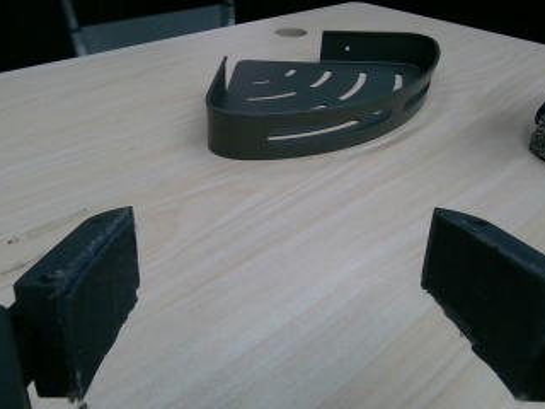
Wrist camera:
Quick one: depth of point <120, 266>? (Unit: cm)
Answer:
Point <120, 266> sits about 8.6 centimeters away.
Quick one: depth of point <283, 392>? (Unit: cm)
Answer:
Point <283, 392> sits about 16.4 centimeters away.
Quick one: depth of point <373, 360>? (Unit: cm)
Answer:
Point <373, 360> sits about 17.7 centimeters away.
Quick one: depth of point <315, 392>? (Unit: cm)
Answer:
Point <315, 392> sits about 16.5 centimeters away.
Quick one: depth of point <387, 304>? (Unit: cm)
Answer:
Point <387, 304> sits about 20.2 centimeters away.
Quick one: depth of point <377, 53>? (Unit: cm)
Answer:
Point <377, 53> sits about 45.5 centimeters away.
